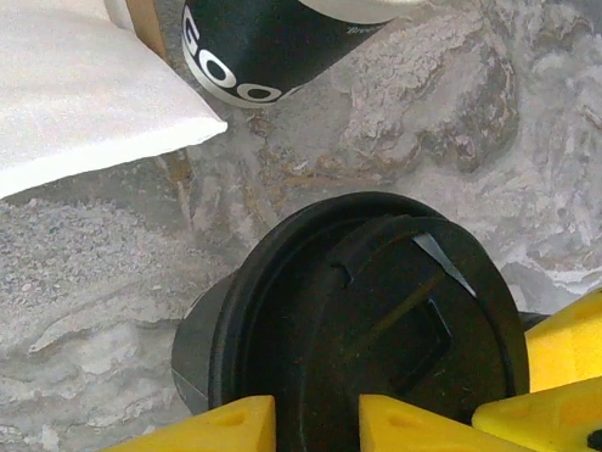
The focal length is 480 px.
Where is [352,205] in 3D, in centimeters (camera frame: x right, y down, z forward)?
(1.3, -0.5, 11.7)

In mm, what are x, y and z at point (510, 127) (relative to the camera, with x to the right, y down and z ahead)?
(144, -68, 328)

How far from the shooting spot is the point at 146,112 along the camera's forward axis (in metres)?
0.132

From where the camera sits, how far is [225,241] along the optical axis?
0.724 feet

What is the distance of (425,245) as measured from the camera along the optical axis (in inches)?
4.29

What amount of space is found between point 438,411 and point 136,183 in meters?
0.157

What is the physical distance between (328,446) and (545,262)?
28.1 centimetres

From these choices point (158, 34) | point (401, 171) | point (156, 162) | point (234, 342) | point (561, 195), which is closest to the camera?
point (234, 342)

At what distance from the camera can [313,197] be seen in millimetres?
246

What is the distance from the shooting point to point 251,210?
22.9 cm

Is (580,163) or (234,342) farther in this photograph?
(580,163)

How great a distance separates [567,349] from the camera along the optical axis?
0.124 metres

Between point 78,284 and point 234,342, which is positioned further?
point 78,284

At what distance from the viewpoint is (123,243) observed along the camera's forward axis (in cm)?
20.0

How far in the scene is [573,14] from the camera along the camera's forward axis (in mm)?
393

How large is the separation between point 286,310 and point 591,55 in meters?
0.414

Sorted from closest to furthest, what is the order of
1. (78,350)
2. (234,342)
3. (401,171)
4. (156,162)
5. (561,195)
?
(234,342), (78,350), (156,162), (401,171), (561,195)

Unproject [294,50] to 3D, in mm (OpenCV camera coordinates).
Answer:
(-2, -64, 176)

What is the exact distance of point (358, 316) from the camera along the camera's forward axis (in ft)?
0.320

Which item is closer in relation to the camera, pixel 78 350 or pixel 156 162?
pixel 78 350

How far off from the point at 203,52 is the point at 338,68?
3.58 inches

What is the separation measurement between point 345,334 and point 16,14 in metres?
0.159

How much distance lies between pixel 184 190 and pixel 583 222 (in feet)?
0.953
